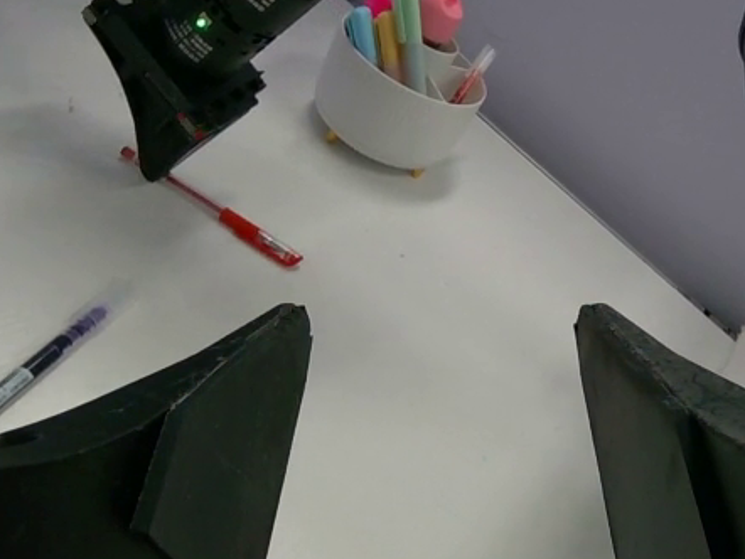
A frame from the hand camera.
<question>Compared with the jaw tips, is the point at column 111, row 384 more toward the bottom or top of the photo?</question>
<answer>bottom</answer>
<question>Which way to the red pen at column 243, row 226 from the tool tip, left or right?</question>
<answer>left</answer>
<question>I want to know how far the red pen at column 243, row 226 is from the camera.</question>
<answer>roughly 467 millimetres</answer>
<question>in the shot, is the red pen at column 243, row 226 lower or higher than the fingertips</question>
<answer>higher</answer>
